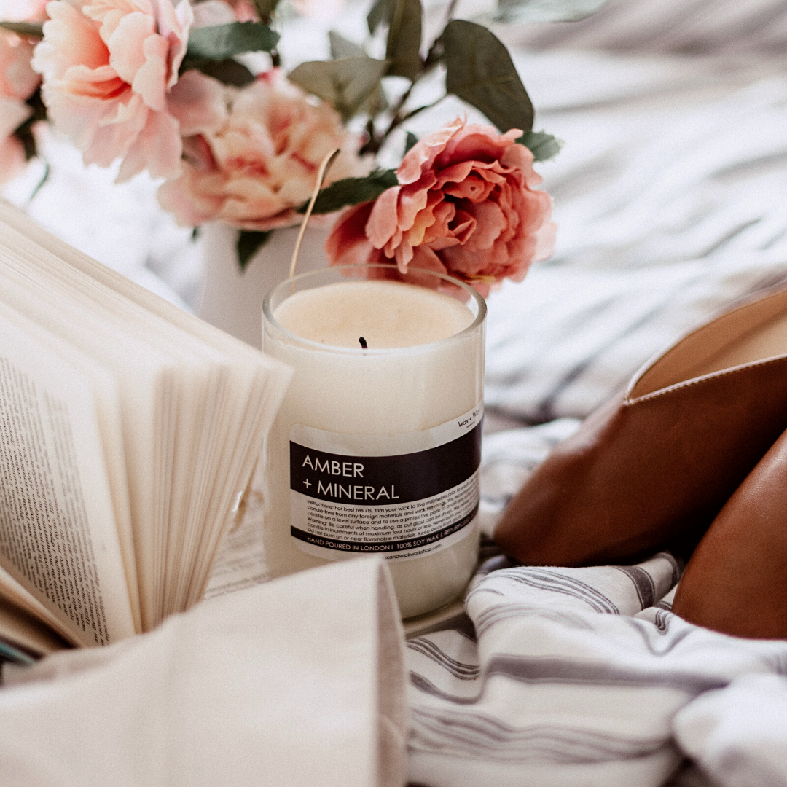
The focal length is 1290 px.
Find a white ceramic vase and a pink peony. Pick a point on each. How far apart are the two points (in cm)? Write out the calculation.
White ceramic vase: at (257, 277), depth ~ 54.2 cm
Pink peony: at (454, 210), depth ~ 44.5 cm
Offset across the image ~ 8.0 cm
Depth offset = 54.2 - 44.5 = 9.7 cm
Distance = sqrt(offset across the image**2 + depth offset**2) = sqrt(8.0**2 + 9.7**2) = 12.6 cm
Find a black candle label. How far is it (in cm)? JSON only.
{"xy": [384, 489], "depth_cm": 43.0}
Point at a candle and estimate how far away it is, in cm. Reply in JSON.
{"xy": [376, 428], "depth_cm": 42.5}
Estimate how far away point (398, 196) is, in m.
0.44
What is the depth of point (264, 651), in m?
0.36
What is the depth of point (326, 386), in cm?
42.3
